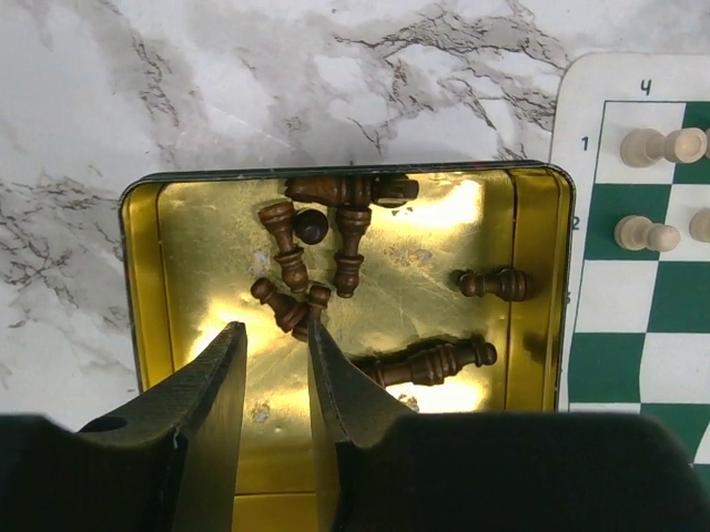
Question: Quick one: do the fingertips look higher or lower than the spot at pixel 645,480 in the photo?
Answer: In the photo, the fingertips appear higher than the spot at pixel 645,480.

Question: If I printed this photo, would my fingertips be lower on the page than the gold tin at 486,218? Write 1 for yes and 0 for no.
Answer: 1.

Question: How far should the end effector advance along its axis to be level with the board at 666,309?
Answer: 5.5 cm or so.

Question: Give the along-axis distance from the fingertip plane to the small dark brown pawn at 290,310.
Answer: I'd say 5.0 cm.

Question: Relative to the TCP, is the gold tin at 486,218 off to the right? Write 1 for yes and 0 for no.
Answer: 1

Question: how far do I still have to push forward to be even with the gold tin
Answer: 8.3 cm along the approach axis.

